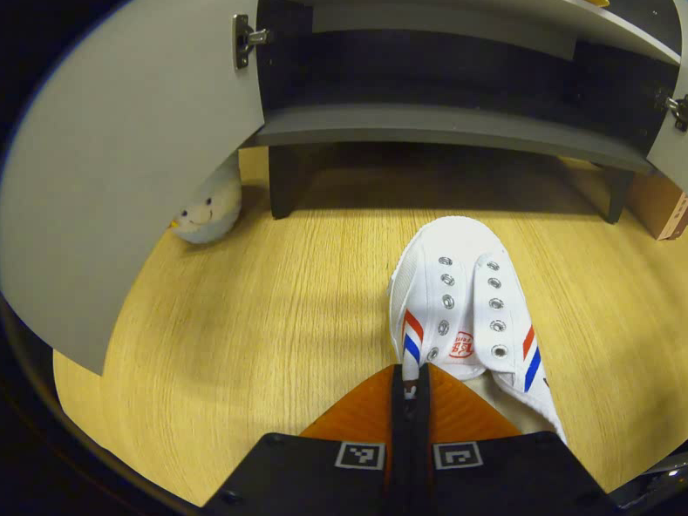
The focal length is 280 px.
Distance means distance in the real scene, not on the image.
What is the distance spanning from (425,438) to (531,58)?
559mm

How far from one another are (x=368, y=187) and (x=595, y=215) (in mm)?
338

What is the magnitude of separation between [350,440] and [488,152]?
489 mm

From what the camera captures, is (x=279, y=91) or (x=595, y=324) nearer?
(x=595, y=324)

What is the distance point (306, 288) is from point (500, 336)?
0.587ft

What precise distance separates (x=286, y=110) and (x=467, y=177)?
26.7cm

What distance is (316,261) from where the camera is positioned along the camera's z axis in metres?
0.284

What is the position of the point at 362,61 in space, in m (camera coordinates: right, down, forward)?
(0.006, -0.353, 0.341)

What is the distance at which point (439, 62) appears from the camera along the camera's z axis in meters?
0.322

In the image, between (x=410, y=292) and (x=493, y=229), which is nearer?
(x=410, y=292)

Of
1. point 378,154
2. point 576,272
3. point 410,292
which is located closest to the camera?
point 410,292

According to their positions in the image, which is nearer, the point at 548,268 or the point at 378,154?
the point at 548,268

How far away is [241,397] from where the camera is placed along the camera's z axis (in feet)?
0.639

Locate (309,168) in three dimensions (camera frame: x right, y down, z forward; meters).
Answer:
(-0.057, -0.152, 0.404)

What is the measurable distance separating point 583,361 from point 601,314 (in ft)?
0.213

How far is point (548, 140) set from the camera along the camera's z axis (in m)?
0.181

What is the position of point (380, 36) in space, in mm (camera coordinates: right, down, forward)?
(28, -387, 299)

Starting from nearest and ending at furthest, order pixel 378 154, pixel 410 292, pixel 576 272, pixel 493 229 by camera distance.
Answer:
pixel 410 292
pixel 576 272
pixel 493 229
pixel 378 154

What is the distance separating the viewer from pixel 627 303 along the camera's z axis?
0.177 meters

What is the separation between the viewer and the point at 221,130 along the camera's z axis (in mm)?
171

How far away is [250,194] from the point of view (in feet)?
1.231

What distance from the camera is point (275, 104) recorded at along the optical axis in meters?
0.272

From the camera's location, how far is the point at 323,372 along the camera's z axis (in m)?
0.206
